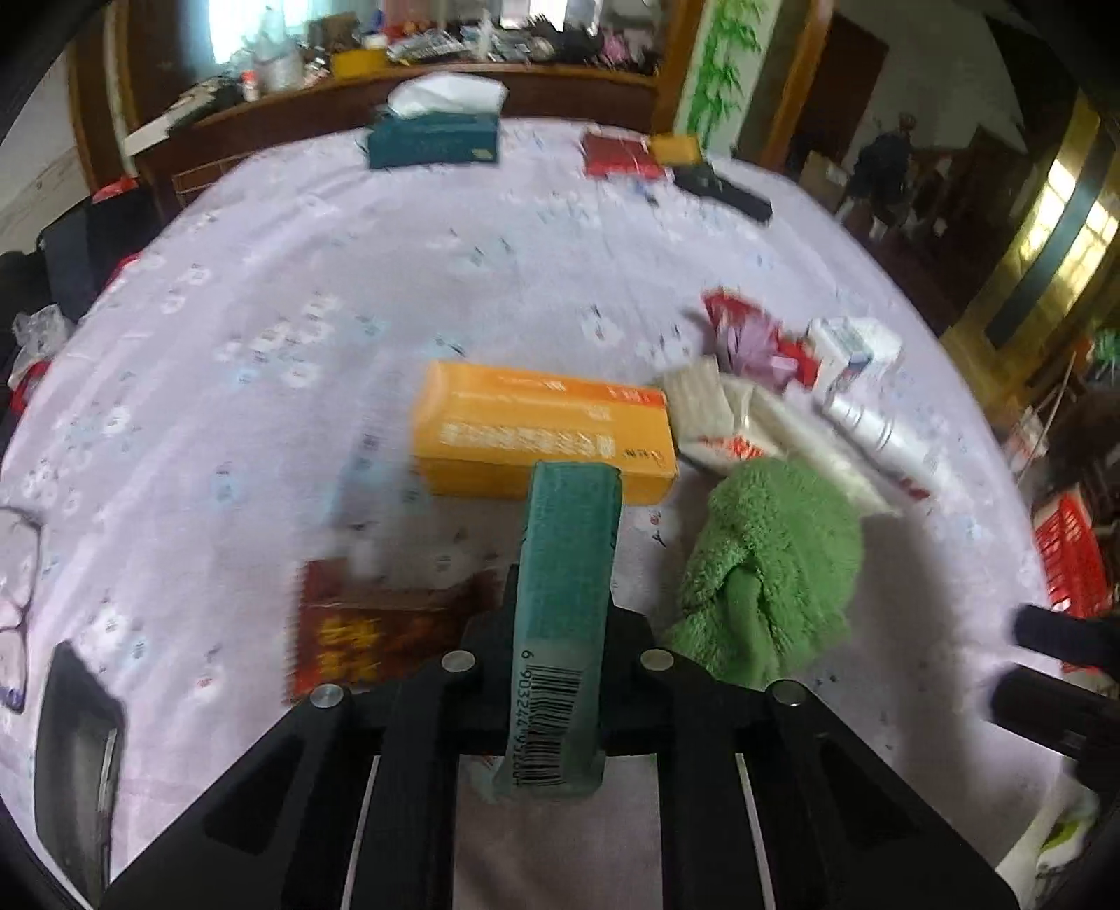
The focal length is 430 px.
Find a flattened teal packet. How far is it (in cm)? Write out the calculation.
Location: (565, 617)
Opposite edges: (514, 625), (605, 637)
Span in the image = √((605 − 514)² + (637 − 625)²) = 92 px
Real span ≈ 1.8 cm
Depth = focal length × real span ÷ span in the image = 430 × 1.8 ÷ 92 = 8.4 cm
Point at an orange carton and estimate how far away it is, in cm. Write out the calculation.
Location: (539, 437)
Opposite edges: (412, 425), (673, 447)
Span in the image = √((673 − 412)² + (447 − 425)²) = 262 px
Real span ≈ 10.4 cm
Depth = focal length × real span ÷ span in the image = 430 × 10.4 ÷ 262 = 17.1 cm
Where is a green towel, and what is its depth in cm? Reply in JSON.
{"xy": [778, 568], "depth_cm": 11.3}
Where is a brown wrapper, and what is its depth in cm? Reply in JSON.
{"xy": [365, 630], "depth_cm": 11.3}
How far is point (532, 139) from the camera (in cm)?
41.7
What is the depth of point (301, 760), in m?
0.047
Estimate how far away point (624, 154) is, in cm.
38.6
